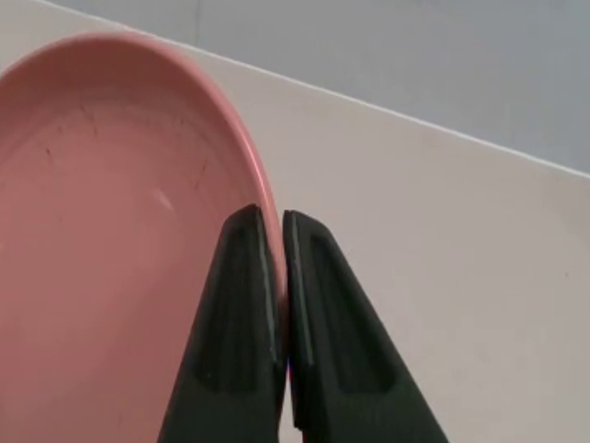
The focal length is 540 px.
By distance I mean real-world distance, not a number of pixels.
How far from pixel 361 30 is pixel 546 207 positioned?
32.4 centimetres

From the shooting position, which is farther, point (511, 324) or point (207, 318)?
point (511, 324)

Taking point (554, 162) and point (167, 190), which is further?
point (554, 162)

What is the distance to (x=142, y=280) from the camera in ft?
0.49

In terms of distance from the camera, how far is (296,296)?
3.86 inches

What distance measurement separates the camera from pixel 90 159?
16.7cm

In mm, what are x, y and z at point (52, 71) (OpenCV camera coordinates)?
(-74, -46, 159)

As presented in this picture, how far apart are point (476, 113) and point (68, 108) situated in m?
0.67

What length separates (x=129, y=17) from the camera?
0.85 m

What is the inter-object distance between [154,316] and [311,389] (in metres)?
0.07

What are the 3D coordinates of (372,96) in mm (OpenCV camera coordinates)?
(107, -176, 785)

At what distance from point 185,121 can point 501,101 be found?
25.93 inches

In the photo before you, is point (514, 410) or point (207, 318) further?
point (514, 410)

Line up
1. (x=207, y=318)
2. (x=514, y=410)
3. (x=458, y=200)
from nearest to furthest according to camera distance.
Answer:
(x=207, y=318)
(x=514, y=410)
(x=458, y=200)

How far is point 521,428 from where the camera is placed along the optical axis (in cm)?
44.2

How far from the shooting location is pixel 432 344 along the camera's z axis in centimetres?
49.4

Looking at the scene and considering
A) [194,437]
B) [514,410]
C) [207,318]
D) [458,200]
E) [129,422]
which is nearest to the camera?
[194,437]

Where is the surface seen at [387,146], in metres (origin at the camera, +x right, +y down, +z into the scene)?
(0.123, -0.102, 0.756)

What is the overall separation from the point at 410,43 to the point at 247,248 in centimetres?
67.8

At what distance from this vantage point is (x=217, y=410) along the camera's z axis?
0.07 m

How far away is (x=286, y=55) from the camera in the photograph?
0.80m

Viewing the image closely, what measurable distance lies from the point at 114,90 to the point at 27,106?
0.04 metres

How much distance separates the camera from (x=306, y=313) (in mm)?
95
